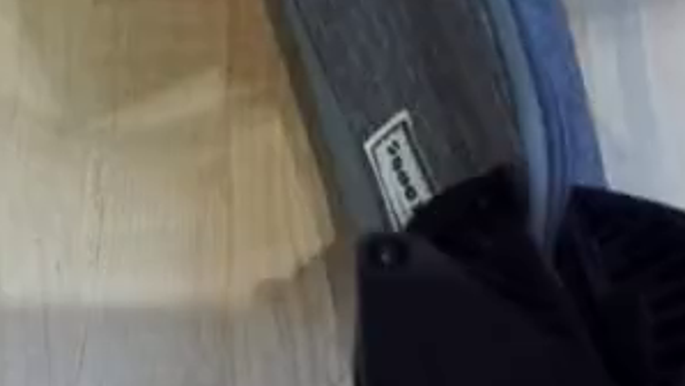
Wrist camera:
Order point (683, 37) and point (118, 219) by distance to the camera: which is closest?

Point (118, 219).

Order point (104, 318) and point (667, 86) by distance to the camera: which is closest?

Point (104, 318).

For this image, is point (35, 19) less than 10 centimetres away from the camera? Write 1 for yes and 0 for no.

0

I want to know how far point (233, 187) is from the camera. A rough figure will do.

About 28 centimetres.

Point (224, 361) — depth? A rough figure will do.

About 27 centimetres.

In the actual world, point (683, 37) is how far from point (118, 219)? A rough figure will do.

About 23 centimetres.

